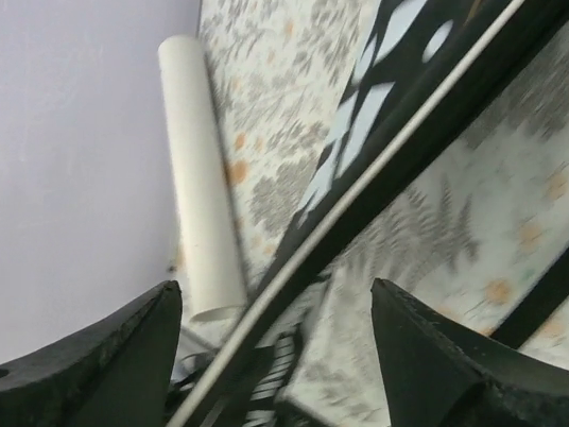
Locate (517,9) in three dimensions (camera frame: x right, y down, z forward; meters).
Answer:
(0.078, -0.068, 0.157)

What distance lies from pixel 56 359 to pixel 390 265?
325mm

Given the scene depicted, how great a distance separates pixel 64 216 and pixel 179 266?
195 millimetres

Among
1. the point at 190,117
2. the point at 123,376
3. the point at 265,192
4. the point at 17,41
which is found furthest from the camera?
the point at 17,41

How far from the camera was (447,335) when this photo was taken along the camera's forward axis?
95 millimetres

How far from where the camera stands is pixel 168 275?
80.6cm

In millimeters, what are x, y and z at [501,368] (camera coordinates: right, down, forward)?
(37, 26, 77)

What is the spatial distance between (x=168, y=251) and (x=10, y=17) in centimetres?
42.0

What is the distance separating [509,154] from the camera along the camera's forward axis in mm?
309

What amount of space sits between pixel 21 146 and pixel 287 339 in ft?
1.982

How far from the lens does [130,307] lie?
0.115m

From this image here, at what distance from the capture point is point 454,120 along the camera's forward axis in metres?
0.169

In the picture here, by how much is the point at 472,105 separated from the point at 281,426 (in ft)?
1.340

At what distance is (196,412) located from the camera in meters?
0.207

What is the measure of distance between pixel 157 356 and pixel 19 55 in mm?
685

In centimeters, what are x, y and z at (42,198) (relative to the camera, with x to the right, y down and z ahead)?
(-36.4, -2.3, 68.4)

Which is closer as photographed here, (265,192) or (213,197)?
(265,192)

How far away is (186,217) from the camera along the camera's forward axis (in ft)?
1.807

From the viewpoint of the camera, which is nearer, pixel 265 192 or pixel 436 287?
pixel 436 287

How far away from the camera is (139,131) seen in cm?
76.3

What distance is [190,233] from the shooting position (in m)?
0.540

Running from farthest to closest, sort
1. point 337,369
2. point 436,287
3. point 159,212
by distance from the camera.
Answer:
point 159,212, point 337,369, point 436,287

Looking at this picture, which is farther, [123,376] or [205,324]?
[205,324]
